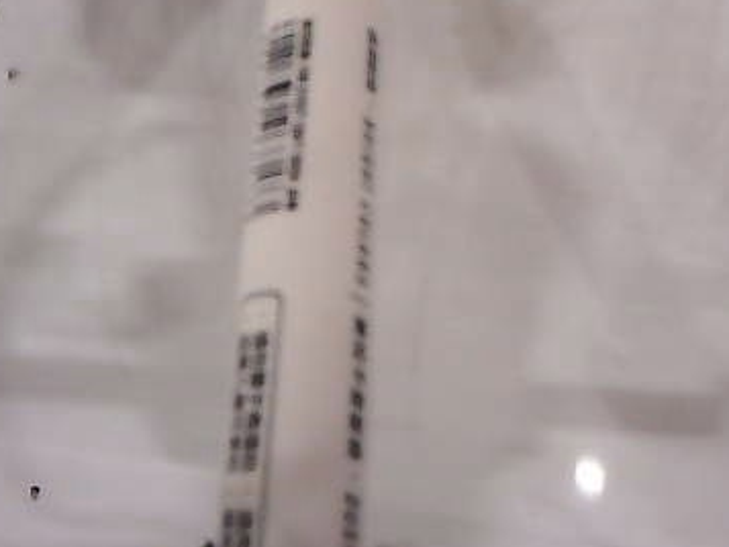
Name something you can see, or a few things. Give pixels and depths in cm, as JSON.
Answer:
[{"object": "marker", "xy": [305, 260], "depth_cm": 9.4}]

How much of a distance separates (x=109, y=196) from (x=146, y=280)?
23mm

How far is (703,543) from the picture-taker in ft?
0.832

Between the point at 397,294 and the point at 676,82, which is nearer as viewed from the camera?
the point at 676,82

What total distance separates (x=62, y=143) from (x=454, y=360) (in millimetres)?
95

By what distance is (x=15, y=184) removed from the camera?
0.599 feet

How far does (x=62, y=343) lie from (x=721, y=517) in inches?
6.72

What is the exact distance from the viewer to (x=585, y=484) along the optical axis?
23.8 cm

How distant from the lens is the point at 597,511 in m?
0.246

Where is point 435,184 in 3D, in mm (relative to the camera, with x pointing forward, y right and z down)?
(176, 14, -17)

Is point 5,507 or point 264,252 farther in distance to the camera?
point 5,507

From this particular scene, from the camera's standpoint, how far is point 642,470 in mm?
233

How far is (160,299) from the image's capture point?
20.2 centimetres

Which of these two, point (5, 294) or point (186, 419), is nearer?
point (5, 294)

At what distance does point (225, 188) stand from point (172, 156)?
12 mm

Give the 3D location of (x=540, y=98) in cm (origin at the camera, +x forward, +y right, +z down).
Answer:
(16.2, 3.1, -3.1)

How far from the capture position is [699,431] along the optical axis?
22.1cm

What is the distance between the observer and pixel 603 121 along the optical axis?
0.164 m
